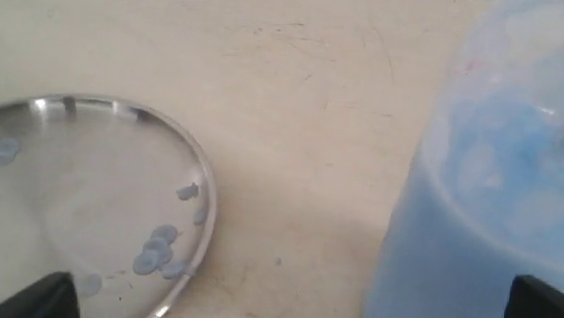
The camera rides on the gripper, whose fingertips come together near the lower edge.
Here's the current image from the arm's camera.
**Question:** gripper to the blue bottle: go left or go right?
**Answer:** The blue bottle? right.

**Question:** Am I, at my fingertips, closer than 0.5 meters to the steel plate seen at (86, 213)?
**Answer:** yes

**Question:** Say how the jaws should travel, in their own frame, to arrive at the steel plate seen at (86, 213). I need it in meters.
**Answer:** It's 0.124 meters left, 0.055 meters down and 0.176 meters forward.

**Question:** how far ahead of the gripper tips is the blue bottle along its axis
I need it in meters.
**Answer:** 0.026 meters forward.

